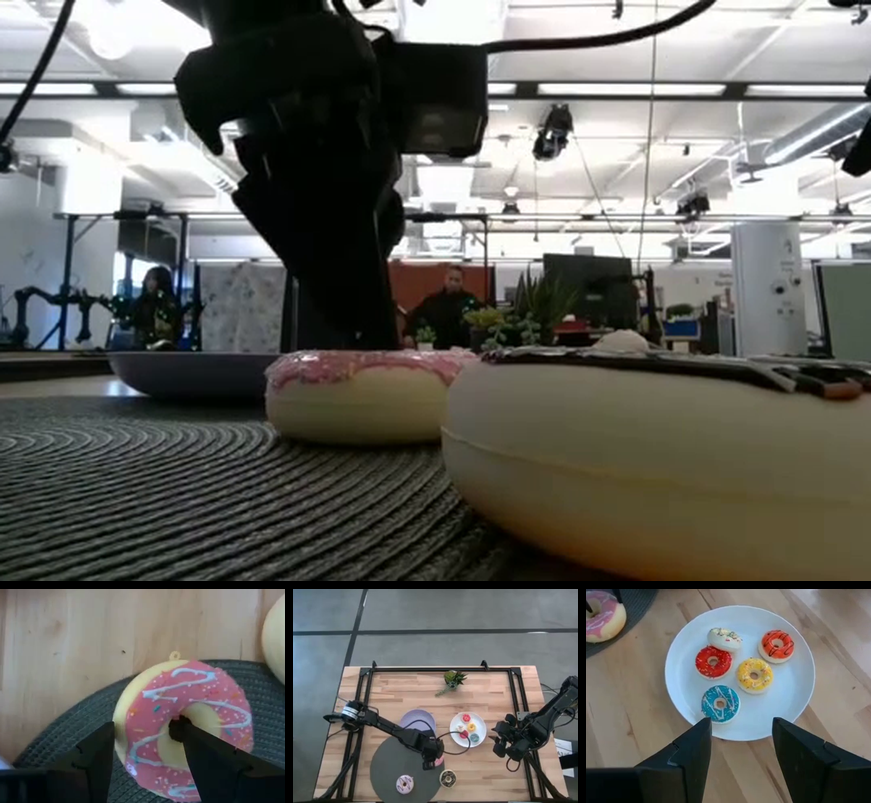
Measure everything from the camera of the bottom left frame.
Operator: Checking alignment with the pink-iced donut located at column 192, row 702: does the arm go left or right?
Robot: For the pink-iced donut located at column 192, row 702, it's right.
